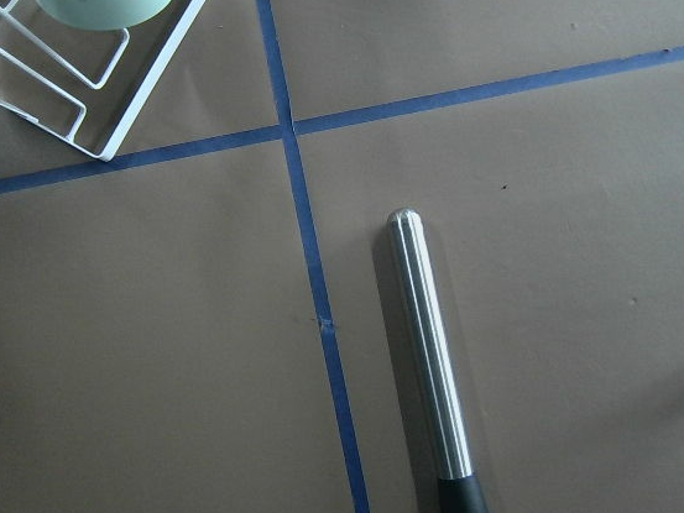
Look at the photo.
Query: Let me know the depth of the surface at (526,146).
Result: Around 38.3 centimeters.
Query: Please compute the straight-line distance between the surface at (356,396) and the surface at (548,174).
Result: Around 19.6 centimeters.
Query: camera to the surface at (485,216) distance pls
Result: Around 38.3 centimeters.
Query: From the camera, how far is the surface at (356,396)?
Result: Around 38.2 centimeters.
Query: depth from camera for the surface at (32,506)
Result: Around 38.5 centimeters.
